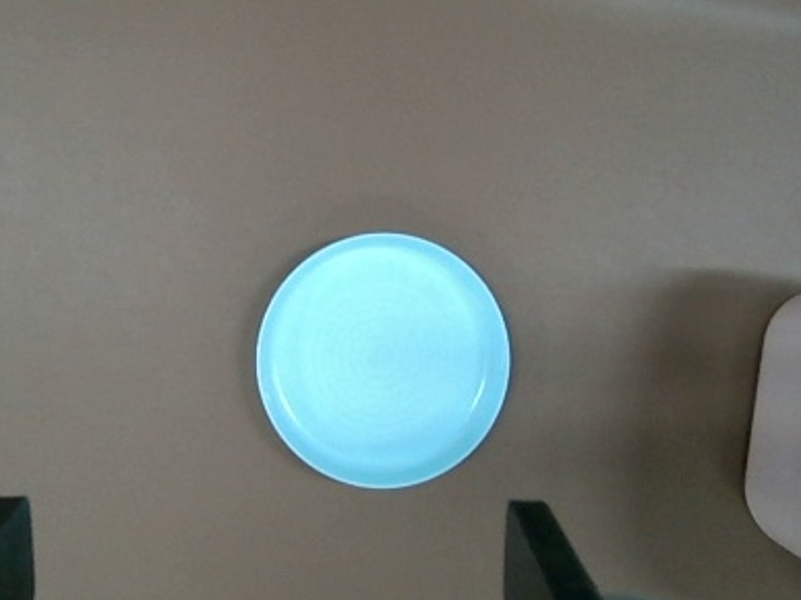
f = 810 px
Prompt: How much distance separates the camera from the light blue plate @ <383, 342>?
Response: Its depth is about 60.2 cm.

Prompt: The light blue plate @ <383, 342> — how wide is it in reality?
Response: Best guess: 18.5 cm.

